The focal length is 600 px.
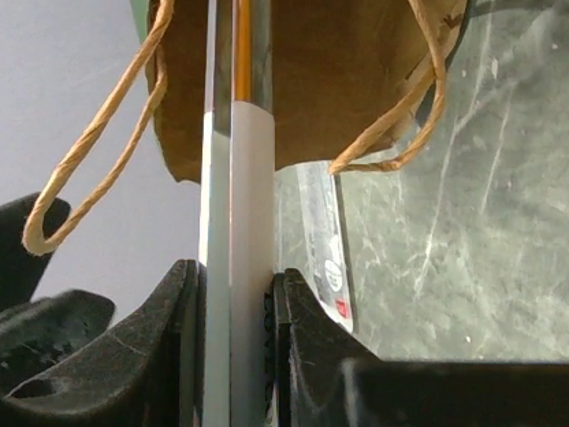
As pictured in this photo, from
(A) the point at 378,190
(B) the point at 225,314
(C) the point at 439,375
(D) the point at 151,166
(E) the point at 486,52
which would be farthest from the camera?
(D) the point at 151,166

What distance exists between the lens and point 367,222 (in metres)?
0.375

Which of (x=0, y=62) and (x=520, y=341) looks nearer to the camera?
(x=520, y=341)

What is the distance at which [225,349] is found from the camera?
0.123m

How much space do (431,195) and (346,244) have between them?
0.131 m

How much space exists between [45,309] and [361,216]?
0.267m

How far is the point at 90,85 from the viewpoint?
1.792 feet

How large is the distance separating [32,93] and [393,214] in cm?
36.7

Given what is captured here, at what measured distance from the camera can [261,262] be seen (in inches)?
5.20

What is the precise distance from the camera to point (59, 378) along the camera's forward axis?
0.261ft

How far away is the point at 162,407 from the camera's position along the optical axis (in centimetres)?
9.4

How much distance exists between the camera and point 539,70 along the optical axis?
0.205 metres

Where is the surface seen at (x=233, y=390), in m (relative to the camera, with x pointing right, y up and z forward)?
(-0.010, -0.036, 0.120)

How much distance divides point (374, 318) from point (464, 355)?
4.23 inches

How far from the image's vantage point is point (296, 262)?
52.5 cm

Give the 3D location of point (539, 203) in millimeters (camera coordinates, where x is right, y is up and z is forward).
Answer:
(93, 4, 219)

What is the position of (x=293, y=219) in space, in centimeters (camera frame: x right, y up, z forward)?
(0.7, -0.5, 51.2)

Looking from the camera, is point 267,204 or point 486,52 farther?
point 486,52

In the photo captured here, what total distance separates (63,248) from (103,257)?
0.132 feet

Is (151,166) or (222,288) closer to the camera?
(222,288)

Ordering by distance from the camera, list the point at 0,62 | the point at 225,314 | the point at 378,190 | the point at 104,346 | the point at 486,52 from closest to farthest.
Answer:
the point at 104,346, the point at 225,314, the point at 486,52, the point at 378,190, the point at 0,62

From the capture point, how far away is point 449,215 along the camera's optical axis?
28.0 cm
